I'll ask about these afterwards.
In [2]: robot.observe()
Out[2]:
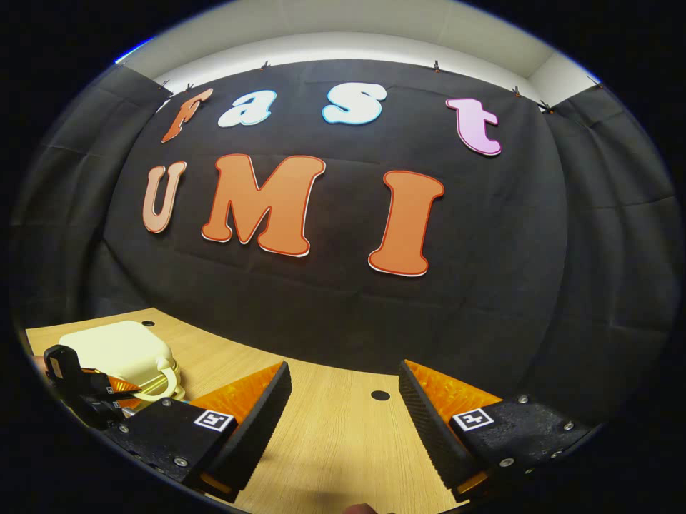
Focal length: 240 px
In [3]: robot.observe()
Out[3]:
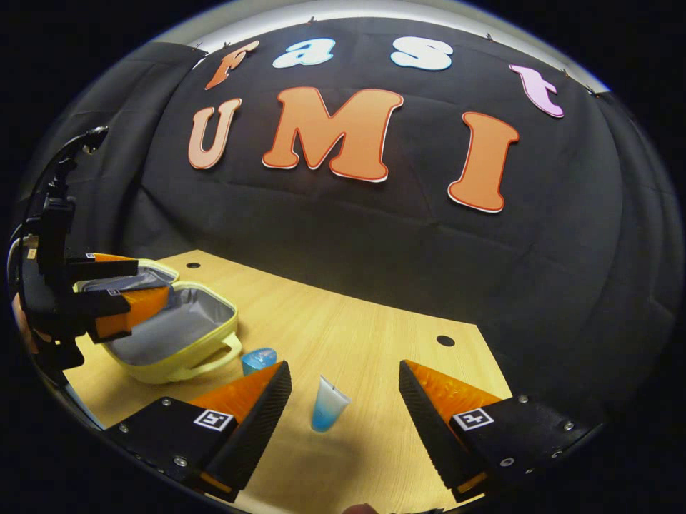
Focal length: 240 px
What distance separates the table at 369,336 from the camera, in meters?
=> 0.511 metres
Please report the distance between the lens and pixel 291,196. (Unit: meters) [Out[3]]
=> 0.617 metres
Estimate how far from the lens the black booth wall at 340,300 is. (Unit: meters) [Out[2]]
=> 0.602 metres
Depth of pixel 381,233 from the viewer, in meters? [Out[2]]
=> 0.570 metres
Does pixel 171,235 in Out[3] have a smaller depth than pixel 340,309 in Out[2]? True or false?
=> False
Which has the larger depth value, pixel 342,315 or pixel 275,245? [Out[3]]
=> Pixel 275,245
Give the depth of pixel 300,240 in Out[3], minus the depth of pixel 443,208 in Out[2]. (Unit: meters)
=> 0.119 metres
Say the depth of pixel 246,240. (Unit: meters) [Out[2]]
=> 0.606 metres
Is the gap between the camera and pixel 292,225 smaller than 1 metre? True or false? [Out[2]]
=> True
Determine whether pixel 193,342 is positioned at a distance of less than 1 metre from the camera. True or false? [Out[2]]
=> True
